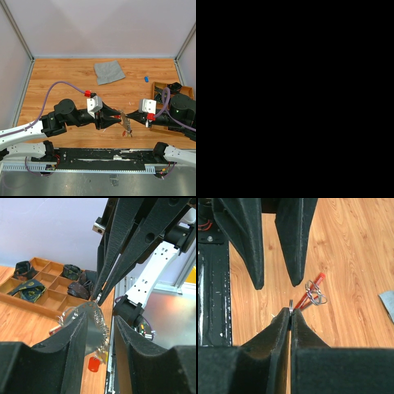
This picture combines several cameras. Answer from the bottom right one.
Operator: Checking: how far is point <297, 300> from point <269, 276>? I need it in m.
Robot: 0.099
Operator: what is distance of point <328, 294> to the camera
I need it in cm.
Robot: 57.6
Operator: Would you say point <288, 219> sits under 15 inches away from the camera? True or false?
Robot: True.
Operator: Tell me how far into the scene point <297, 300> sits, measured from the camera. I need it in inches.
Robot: 21.4
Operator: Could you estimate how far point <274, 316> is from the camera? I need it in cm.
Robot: 51.1
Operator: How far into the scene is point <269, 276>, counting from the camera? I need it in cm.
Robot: 54.6
